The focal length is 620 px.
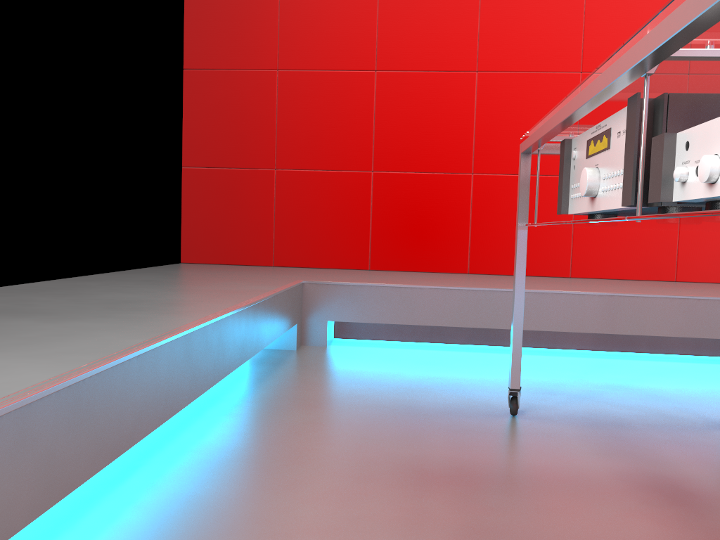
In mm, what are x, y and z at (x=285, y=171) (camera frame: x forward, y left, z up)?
(3191, 380, 502)

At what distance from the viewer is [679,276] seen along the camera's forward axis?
304 cm

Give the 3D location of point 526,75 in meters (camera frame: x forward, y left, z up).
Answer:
(3.05, -0.81, 0.95)

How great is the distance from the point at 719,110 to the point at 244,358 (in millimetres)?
1201

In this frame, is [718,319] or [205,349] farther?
[718,319]

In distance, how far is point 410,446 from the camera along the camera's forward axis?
4.32ft

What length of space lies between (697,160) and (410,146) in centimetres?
254

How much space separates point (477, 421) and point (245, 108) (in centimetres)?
224

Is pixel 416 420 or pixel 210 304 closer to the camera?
pixel 416 420

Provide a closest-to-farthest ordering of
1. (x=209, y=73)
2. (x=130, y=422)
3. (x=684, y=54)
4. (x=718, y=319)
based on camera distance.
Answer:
(x=684, y=54) < (x=130, y=422) < (x=718, y=319) < (x=209, y=73)

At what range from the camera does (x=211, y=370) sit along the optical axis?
1.35 meters

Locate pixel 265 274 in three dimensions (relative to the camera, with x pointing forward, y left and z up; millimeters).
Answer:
(2684, 407, -20)

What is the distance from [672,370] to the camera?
2180mm

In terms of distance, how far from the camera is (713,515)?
103 centimetres

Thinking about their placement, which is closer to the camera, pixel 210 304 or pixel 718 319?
pixel 210 304

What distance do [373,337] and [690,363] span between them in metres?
1.21

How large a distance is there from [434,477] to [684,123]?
2.40ft

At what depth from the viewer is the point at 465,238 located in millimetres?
3123

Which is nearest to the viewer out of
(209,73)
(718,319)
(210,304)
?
(210,304)

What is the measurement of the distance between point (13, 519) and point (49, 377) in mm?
182

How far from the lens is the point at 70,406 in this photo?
804 mm

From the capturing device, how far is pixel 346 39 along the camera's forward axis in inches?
123

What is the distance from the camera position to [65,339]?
3.51 ft
